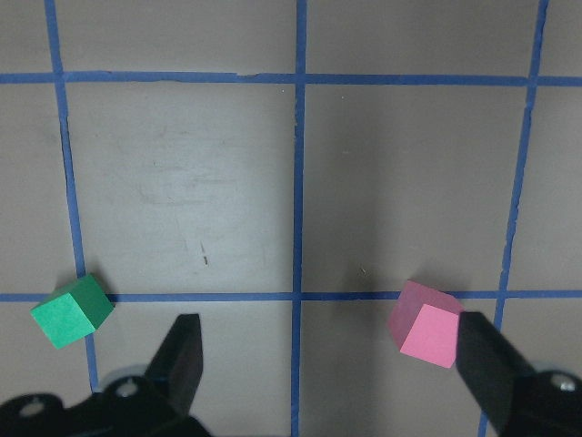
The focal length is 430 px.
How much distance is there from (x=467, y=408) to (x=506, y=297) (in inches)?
6.01

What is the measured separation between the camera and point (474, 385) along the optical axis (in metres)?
0.131

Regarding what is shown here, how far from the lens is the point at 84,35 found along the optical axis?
40.7 cm

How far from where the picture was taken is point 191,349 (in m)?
0.131

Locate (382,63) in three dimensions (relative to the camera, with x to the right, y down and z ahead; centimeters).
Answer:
(8.4, -15.3, 42.3)

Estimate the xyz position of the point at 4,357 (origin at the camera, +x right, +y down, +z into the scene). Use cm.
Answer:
(-34.0, 16.2, 48.9)

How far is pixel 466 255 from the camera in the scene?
477mm

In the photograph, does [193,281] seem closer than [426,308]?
No

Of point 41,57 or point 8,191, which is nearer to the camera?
point 41,57

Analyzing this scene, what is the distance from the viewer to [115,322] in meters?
0.483

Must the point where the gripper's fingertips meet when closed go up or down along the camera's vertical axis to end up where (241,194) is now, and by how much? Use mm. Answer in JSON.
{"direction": "up", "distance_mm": 63}

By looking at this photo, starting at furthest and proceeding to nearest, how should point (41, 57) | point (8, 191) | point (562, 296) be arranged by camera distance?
point (562, 296)
point (8, 191)
point (41, 57)

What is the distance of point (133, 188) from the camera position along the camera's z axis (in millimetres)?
445

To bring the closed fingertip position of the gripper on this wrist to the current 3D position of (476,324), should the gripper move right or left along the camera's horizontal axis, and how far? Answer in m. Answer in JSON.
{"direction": "right", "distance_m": 0.044}

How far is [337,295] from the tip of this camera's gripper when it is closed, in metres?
0.330

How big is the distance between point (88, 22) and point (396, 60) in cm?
29.9

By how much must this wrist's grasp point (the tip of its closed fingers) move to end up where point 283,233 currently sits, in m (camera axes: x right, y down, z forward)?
(-0.028, -0.021, 0.304)

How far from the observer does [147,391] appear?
98 mm

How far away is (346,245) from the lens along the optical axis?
469 millimetres

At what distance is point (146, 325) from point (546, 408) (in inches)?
18.21

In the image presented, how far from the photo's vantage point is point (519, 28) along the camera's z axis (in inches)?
16.53

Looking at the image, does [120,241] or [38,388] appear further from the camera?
[38,388]

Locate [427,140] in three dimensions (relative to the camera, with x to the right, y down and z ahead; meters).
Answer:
(0.135, -0.079, 0.444)

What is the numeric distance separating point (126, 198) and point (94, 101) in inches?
4.00

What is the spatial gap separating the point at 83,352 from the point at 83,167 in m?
0.216

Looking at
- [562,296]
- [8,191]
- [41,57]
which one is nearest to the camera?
[41,57]

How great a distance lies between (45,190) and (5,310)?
0.151 metres
